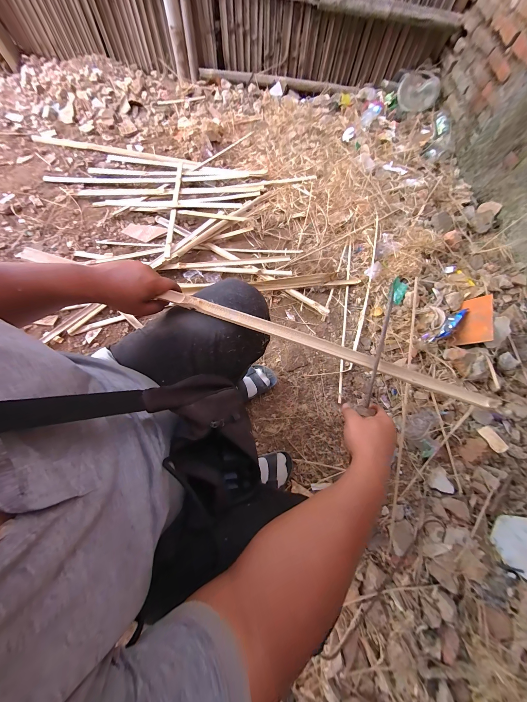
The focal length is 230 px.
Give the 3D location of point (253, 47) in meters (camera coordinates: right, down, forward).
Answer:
(-0.056, -1.696, 1.265)

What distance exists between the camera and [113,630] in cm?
17.0

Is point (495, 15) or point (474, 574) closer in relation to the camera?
point (474, 574)

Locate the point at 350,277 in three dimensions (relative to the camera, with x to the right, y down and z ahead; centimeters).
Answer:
(37.2, -31.4, 97.2)

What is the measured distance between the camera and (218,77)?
1319 mm

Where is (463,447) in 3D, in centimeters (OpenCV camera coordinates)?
(66.7, 32.3, 75.6)

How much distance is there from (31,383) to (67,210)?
126.1 centimetres

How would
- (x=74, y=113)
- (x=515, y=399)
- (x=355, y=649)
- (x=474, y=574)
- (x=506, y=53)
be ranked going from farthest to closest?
1. (x=74, y=113)
2. (x=506, y=53)
3. (x=515, y=399)
4. (x=474, y=574)
5. (x=355, y=649)

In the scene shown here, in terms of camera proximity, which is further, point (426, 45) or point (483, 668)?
point (426, 45)

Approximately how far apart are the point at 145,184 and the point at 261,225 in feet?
1.961

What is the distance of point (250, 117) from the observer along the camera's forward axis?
1.284m

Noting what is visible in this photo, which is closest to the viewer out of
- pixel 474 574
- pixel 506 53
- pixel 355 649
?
pixel 355 649

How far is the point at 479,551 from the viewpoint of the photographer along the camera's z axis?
0.671 meters

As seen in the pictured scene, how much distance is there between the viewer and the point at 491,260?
100.6cm

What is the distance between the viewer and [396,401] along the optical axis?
0.815 metres

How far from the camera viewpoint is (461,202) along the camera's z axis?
1.107 meters

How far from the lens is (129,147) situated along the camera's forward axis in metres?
1.185

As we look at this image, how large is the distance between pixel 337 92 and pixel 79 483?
2171 millimetres

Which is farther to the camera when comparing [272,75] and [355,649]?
[272,75]

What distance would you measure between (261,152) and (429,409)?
1439mm

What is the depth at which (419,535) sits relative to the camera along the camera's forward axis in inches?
27.01

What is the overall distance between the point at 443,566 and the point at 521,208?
1416mm

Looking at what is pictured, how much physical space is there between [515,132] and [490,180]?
17.0 centimetres
